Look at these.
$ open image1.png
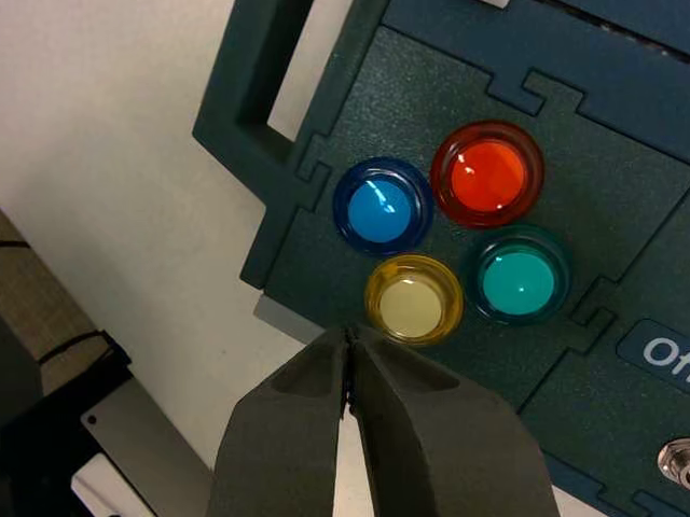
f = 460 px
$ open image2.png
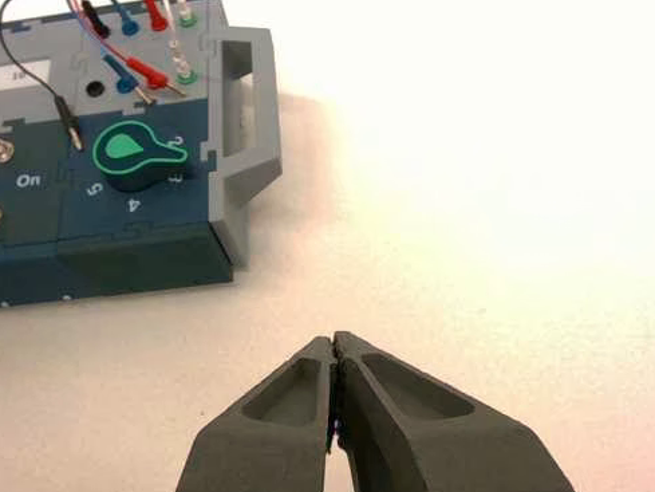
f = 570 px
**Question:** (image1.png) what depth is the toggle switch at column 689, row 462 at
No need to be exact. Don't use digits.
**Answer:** One hundred forty-seven millimetres

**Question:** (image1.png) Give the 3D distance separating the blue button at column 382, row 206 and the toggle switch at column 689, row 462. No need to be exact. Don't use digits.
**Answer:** One hundred twenty-three millimetres

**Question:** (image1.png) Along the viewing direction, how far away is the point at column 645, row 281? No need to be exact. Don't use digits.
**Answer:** One hundred forty-one millimetres

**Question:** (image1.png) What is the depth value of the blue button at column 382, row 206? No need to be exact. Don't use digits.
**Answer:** One hundred forty-five millimetres

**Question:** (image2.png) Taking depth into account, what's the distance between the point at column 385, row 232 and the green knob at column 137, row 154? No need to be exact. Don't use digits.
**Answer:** One hundred eighty-nine millimetres

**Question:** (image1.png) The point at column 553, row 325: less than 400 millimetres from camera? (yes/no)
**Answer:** Yes

